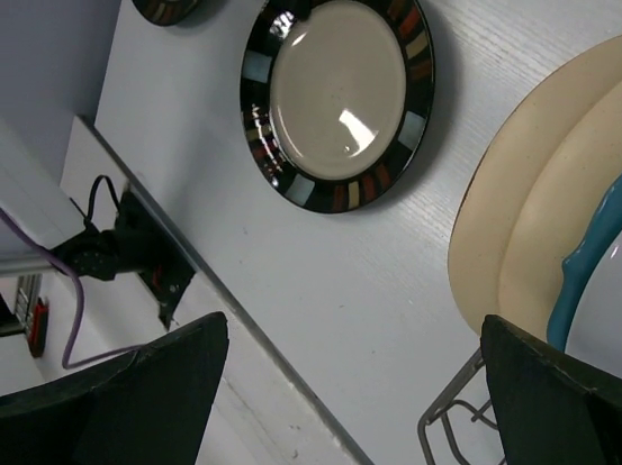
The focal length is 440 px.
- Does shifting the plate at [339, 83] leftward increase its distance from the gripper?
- yes
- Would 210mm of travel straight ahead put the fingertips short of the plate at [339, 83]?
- yes
